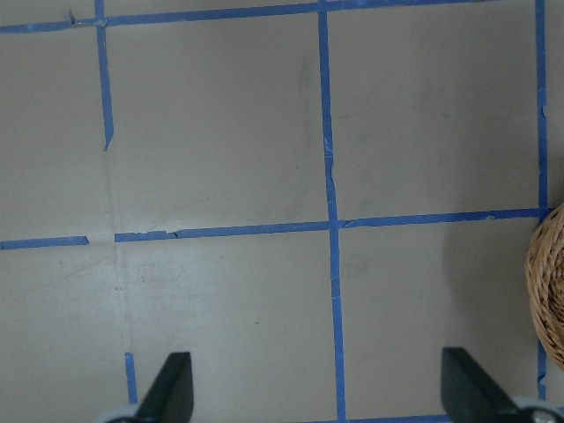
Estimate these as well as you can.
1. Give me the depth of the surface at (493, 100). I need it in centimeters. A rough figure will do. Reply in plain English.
The surface at (493, 100) sits 45 centimeters from the camera.
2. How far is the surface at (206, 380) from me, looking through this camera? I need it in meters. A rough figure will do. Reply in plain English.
The range from the camera to the surface at (206, 380) is 0.48 meters.
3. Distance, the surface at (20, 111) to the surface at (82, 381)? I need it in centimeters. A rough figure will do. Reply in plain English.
In the real scene, the surface at (20, 111) and the surface at (82, 381) are separated by 32 centimeters, point to point.
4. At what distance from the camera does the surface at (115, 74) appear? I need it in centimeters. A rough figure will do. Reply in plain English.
Relative to the camera, the surface at (115, 74) sits at a depth of 45 centimeters.
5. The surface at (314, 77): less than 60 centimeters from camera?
yes
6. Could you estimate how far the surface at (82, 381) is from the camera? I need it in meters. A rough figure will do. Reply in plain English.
The surface at (82, 381) appears at a camera distance of 0.48 meters.
